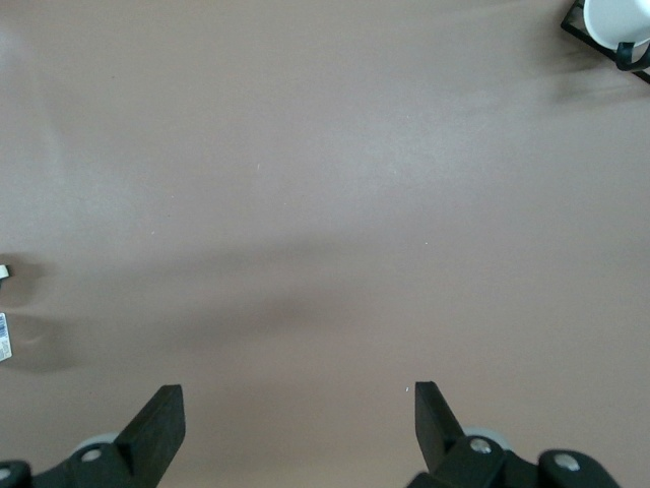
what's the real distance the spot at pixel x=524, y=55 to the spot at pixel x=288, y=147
About 34.6 cm

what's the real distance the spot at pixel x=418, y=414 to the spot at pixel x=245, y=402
About 52.7 cm

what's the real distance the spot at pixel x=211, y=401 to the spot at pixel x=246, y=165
About 36.9 cm

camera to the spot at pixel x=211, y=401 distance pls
About 61.5 cm

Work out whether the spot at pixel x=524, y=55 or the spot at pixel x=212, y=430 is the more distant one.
The spot at pixel x=212, y=430

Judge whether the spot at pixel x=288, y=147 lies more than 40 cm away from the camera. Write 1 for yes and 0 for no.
1

